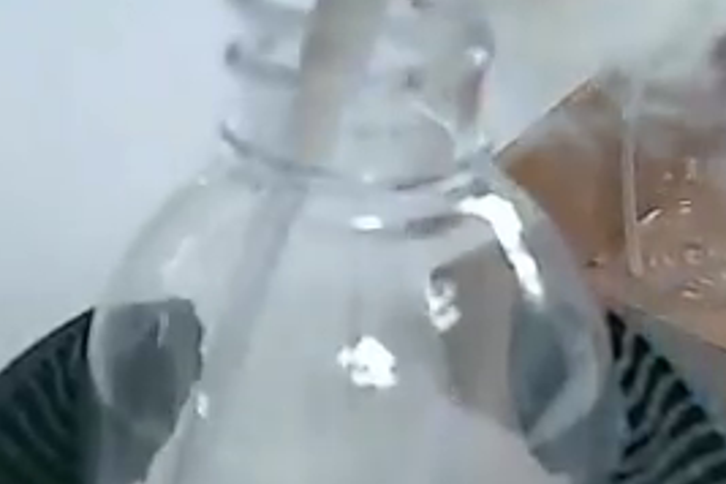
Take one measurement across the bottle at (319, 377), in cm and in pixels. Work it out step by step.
True span ≈ 4.5 cm
Edge pixels: (97, 385), (607, 368)
Span in pixels = √((607 − 97)² + (385 − 368)²) = 510 px
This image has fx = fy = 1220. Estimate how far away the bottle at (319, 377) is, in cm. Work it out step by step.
Depth = focal length × true span ÷ span in pixels = 1220 × 4.5 ÷ 510 = 10.8 cm
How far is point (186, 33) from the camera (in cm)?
45.4
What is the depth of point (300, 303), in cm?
10.1
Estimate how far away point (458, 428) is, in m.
0.10
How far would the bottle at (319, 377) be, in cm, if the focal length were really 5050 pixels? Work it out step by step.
Depth = focal length × true span ÷ span in pixels = 5050 × 4.5 ÷ 510 = 44.6 cm
